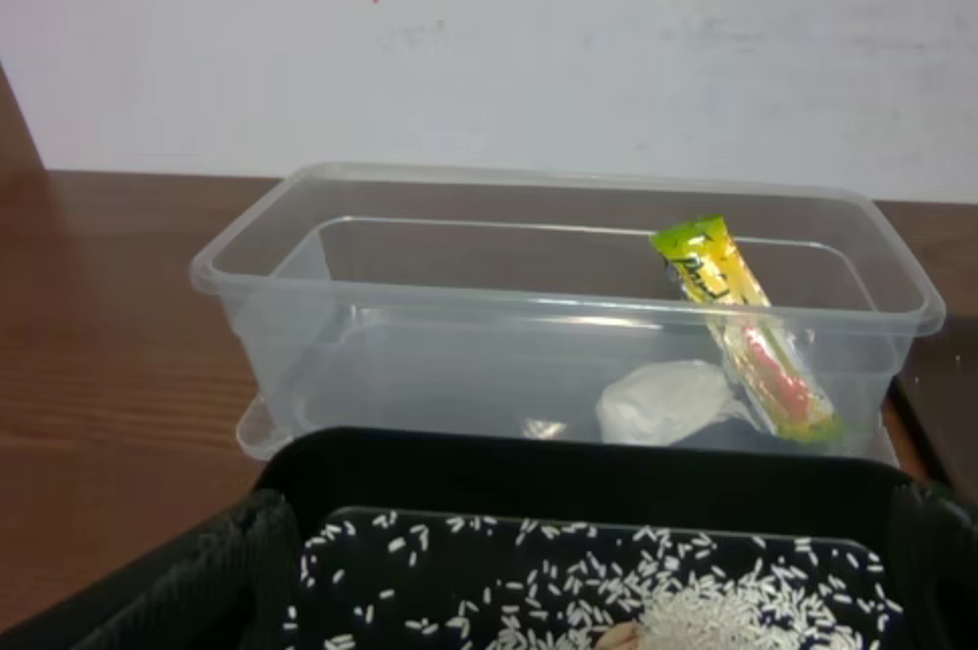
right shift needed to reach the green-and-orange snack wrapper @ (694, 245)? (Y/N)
Y

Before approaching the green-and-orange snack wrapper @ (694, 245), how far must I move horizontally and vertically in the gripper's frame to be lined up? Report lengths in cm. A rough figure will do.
Move 5 cm right and 6 cm down.

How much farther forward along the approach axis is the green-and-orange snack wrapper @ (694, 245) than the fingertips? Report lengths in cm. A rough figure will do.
Roughly 25 cm ahead of the tips.

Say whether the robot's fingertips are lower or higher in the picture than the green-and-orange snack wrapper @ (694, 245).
The robot's fingertips are lower in the picture.

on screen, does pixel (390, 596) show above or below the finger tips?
Pixel (390, 596) appears below the finger tips in the picture.

